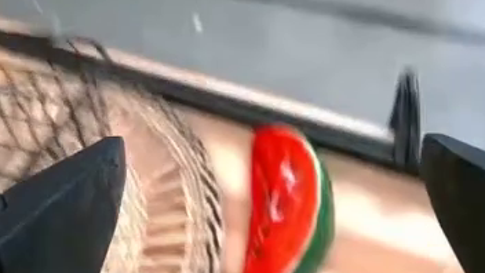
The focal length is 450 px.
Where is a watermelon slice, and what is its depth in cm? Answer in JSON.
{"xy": [284, 200], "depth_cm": 32.8}
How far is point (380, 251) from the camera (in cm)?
31.9
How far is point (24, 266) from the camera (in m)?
0.064
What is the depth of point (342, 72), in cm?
161.7
